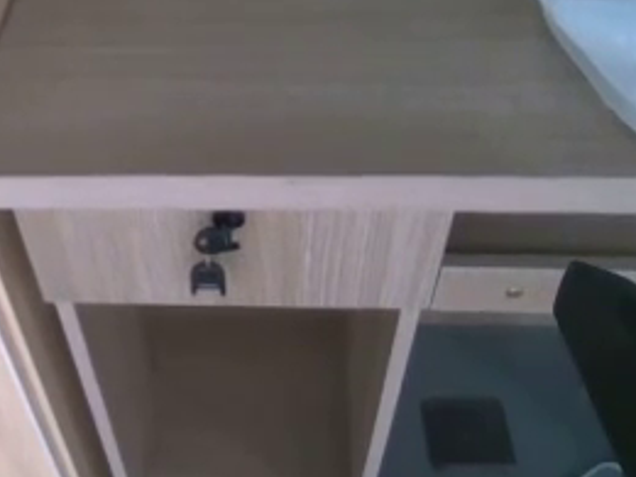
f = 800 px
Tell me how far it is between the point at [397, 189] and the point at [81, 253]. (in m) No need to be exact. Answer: ~0.22 m
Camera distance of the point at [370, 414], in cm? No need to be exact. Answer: ~81 cm
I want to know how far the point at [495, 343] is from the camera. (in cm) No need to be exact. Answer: ~127 cm
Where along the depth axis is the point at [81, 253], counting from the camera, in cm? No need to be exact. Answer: ~55 cm
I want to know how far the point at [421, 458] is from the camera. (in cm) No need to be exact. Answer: ~112 cm
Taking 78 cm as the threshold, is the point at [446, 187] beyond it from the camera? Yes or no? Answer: No
